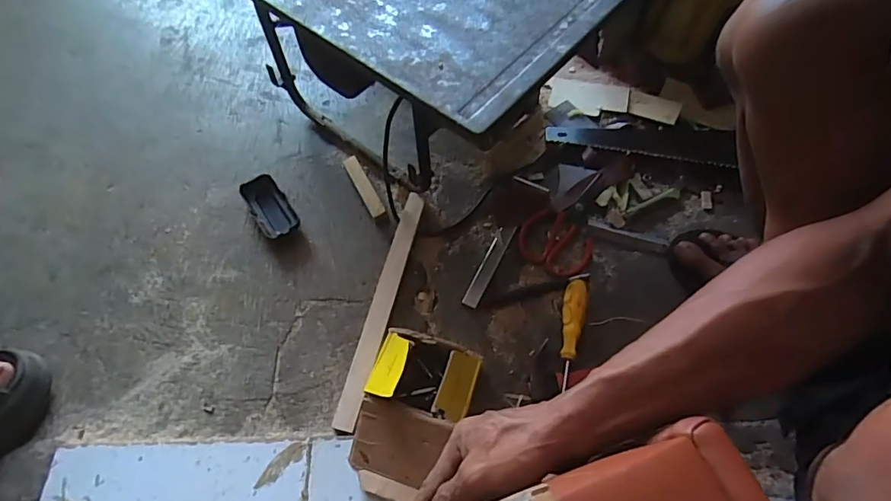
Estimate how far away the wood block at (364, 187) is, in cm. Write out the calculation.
Edge pixels: (348, 157), (380, 216)
Real size ≈ 9.9 cm
Size in the image = sqrt((380 - 348)^2 + (216 - 157)^2) = 67 px
Focal length ≈ 490 px
Depth = focal length * real size / size in the image = 490 * 9.9 / 67 = 72.4 cm
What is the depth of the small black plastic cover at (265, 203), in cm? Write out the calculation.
Edge pixels: (253, 179), (286, 235)
Real size ≈ 9.5 cm
Size in the image = sqrt((286 - 253)^2 + (235 - 179)^2) = 65 px
Depth = focal length * real size / size in the image = 490 * 9.5 / 65 = 71.6 cm
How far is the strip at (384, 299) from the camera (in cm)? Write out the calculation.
Edge pixels: (418, 194), (340, 434)
Real size ≈ 32.9 cm
Size in the image = sqrt((418 - 340)^2 + (434 - 194)^2) = 252 px
Depth = focal length * real size / size in the image = 490 * 32.9 / 252 = 64.0 cm
